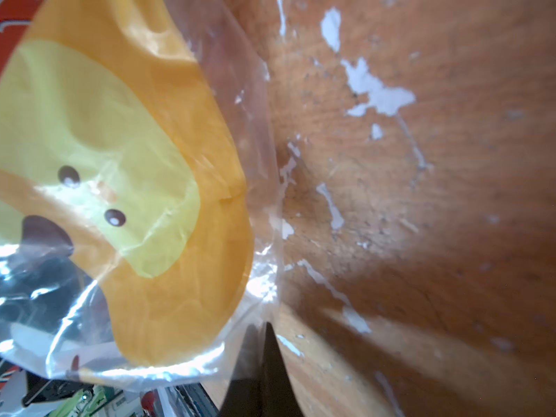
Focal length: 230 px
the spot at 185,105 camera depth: 6.6 centimeters.
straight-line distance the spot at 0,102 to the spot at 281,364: 11.3 centimeters.
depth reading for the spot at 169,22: 5.7 centimeters.
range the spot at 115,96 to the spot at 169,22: 2.5 centimeters.
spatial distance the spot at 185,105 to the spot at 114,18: 2.6 centimeters.
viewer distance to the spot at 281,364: 7.4 centimeters.
